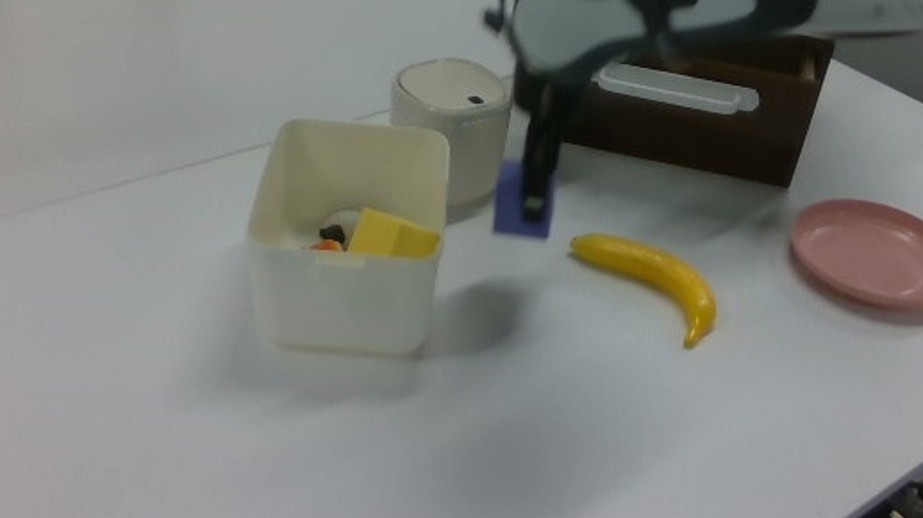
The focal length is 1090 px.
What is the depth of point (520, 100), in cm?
103.8
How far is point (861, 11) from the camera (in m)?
0.713
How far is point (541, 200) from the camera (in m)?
1.055
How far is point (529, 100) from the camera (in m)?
1.027
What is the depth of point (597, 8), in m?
0.809
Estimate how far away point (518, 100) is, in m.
1.040
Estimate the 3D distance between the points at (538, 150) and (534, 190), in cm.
5.0
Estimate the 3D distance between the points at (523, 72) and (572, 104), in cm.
5.4
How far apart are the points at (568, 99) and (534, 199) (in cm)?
10.6
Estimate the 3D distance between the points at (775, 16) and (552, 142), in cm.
34.5
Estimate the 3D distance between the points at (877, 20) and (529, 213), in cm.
44.8
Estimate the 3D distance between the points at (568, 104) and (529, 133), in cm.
6.0
